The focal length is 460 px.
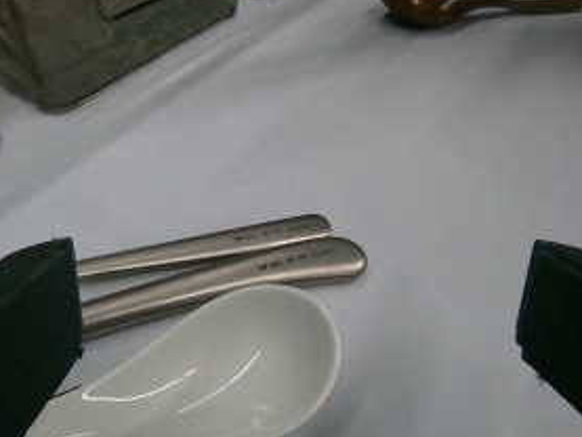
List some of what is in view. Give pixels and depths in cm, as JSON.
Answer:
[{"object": "white ceramic spoon", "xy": [215, 379], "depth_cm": 12.2}, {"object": "dark wooden spoon", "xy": [452, 5], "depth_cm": 31.0}]

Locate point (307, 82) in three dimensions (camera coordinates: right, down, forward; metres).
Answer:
(0.009, -0.073, 0.247)

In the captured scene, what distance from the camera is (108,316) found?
0.135 metres

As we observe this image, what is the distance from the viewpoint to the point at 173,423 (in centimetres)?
11.3

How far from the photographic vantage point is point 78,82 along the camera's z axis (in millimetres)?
202

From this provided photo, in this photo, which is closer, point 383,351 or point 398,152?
point 383,351

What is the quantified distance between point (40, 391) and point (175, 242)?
0.301ft

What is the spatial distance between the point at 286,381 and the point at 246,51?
20.0cm

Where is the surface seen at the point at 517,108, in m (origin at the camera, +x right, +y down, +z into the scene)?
(0.124, -0.060, 0.259)

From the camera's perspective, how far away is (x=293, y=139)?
0.700 feet

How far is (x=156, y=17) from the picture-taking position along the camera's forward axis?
0.226m

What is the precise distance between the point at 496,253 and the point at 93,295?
150 mm

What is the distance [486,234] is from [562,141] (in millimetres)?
92

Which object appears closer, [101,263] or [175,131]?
[101,263]

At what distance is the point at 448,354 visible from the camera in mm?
150

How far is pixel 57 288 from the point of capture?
0.072 meters

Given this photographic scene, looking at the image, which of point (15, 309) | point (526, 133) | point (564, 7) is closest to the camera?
point (15, 309)

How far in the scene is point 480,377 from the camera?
0.480ft
